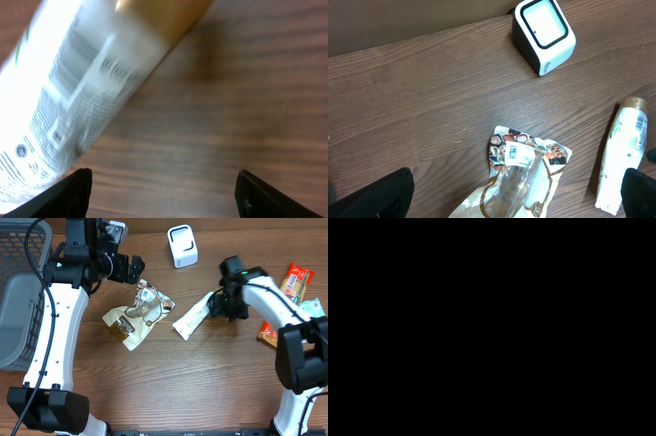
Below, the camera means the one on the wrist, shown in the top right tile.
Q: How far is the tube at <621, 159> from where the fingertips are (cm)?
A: ~29.8 centimetres.
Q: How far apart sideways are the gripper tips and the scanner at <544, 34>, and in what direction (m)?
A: Right by 0.052 metres.
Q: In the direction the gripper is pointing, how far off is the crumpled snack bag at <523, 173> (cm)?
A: ~16.9 centimetres.
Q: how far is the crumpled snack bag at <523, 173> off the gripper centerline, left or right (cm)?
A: Right by 1.4 centimetres.
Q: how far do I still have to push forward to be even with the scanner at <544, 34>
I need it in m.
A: ~0.303 metres.
